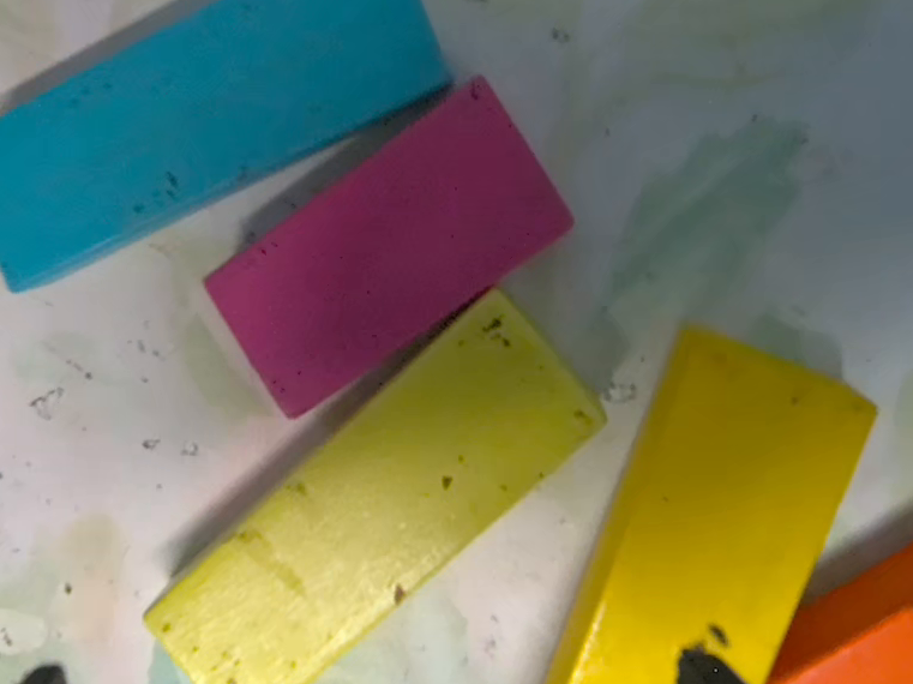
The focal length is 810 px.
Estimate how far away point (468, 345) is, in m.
0.137
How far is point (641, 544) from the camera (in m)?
0.136
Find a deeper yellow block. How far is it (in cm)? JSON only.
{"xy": [739, 472], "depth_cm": 13.2}
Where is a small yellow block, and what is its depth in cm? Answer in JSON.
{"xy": [482, 412], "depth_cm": 13.8}
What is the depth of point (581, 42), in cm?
14.4
